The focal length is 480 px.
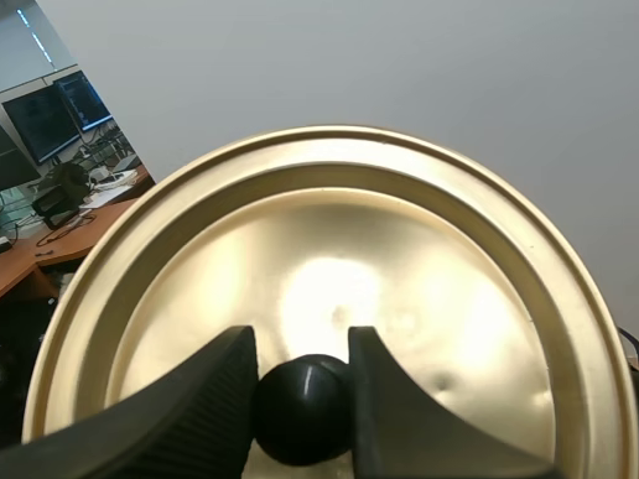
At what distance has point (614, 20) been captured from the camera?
1.293 feet

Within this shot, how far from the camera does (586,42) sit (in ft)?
1.346

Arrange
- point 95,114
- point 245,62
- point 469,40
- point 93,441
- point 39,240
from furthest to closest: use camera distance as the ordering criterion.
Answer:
point 95,114 > point 39,240 > point 245,62 > point 469,40 > point 93,441

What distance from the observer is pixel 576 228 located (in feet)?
1.704

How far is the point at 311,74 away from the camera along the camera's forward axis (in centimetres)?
49.9

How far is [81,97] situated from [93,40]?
2.760 metres

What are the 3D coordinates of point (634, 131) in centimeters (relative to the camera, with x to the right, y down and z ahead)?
(30.8, -10.5, 44.3)

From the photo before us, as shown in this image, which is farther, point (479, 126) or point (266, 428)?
point (479, 126)

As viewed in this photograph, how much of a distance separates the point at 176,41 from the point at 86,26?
0.356ft

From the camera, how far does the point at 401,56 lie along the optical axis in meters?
0.463

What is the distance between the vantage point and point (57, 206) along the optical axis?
2.453m

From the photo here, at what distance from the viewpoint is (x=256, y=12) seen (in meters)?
0.479

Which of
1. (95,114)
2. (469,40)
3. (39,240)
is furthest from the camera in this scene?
(95,114)

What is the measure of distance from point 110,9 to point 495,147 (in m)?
0.435

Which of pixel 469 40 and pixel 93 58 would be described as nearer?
pixel 469 40

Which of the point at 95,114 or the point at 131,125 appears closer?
the point at 131,125

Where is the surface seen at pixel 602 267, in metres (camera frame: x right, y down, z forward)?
(0.332, 0.034, 0.541)

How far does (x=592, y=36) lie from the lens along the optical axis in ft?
1.334

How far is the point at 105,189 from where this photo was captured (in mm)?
2720

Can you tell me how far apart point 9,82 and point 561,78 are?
3765 millimetres

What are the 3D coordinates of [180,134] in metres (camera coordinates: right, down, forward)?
(-0.167, -0.127, 0.589)

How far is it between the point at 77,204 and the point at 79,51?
7.096 ft

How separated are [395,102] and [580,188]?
8.56 inches
